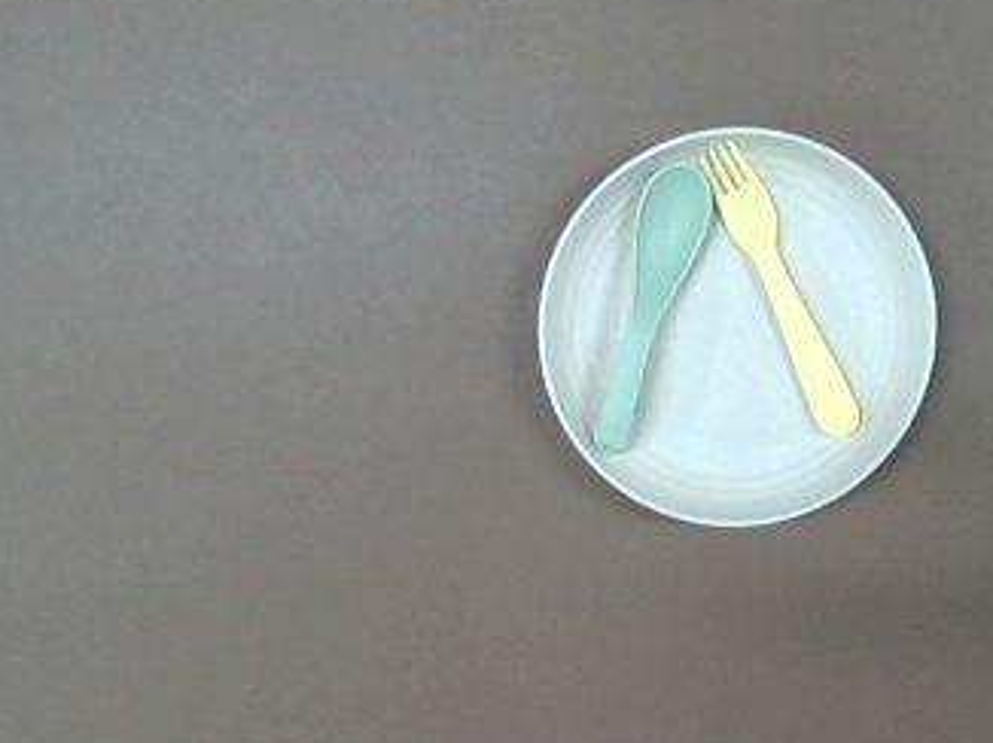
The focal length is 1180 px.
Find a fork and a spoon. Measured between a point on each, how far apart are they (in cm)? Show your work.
Fork: at (744, 202), depth ≈ 59.2 cm
Spoon: at (677, 202), depth ≈ 58.5 cm
Difference in the image plane ≈ 3.4 cm
Depth difference = 59.2 - 58.5 = 0.7 cm
Straight-line distance = sqrt(difference in the image plane^2 + depth difference^2) = sqrt(3.4^2 + 0.7^2) = 3.5 cm
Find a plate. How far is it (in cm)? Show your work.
Location: (732, 452)
Edge pixels: (540, 327), (936, 327)
Size in the image = 936 - 540 = 396 px
Real size ≈ 20.1 cm
Depth = focal length * real size / size in the image = 1180 * 20.1 / 396 = 59.9 cm
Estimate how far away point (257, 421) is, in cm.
63.2
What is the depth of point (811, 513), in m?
0.631
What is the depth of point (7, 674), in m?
0.661
